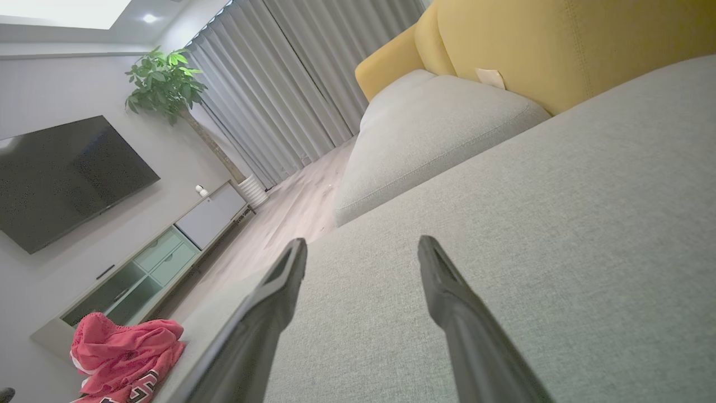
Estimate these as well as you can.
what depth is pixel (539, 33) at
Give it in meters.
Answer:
Roughly 0.505 meters from the viewpoint.
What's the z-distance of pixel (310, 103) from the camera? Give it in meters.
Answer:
It's 3.657 meters away.
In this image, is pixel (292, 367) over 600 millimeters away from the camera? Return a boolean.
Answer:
False
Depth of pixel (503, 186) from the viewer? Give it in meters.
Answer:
Depth: 0.312 meters.
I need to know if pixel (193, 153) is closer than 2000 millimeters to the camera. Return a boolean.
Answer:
False
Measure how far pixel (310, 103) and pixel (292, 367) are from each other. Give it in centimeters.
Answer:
Just about 384.9 centimeters.
